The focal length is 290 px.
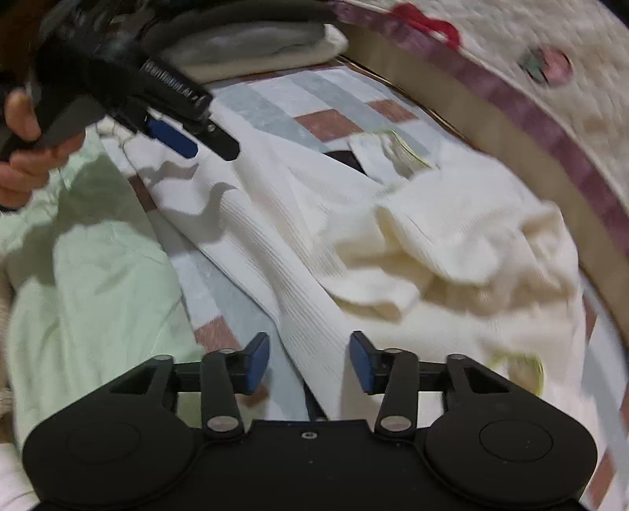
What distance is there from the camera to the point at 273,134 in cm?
30.0

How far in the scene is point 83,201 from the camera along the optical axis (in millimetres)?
206

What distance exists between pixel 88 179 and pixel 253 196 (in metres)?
0.174

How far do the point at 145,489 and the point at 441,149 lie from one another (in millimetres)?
431

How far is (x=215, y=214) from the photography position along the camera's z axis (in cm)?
22.7

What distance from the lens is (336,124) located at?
0.333 m

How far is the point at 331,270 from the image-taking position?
0.209 metres

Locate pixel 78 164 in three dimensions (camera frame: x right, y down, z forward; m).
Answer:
(-0.252, -0.116, 0.231)

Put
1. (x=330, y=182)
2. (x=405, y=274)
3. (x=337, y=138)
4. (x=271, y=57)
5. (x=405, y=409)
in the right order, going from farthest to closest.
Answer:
(x=271, y=57) > (x=337, y=138) > (x=330, y=182) > (x=405, y=274) > (x=405, y=409)

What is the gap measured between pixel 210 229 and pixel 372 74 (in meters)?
0.473

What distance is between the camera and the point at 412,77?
1.392 ft

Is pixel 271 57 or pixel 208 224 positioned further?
pixel 271 57

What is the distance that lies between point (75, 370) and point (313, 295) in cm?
16.7

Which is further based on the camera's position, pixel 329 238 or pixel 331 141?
pixel 331 141

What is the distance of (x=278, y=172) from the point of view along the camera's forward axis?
0.258 m

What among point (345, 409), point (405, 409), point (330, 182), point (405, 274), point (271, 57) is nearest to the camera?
point (405, 409)

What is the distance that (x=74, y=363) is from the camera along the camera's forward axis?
0.449ft

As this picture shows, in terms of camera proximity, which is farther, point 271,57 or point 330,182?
point 271,57

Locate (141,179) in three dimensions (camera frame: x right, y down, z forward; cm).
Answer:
(-16.7, -9.1, 24.9)

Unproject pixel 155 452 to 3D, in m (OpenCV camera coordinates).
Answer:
(-0.030, 0.036, 0.044)

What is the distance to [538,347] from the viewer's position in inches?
7.75

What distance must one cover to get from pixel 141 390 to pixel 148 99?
172 millimetres
